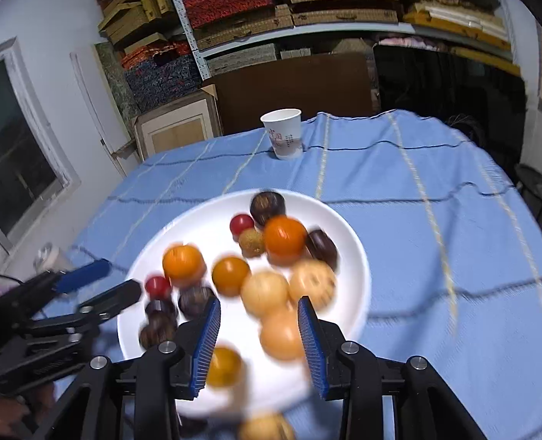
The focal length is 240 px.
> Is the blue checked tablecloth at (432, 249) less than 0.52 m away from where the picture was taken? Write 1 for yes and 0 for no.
1
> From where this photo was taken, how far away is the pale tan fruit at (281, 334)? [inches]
6.3 in
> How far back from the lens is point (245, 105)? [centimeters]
121.0 cm
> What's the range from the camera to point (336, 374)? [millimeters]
63 mm
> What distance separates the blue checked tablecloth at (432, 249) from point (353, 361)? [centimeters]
21.3 cm
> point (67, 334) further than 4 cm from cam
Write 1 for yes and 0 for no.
1
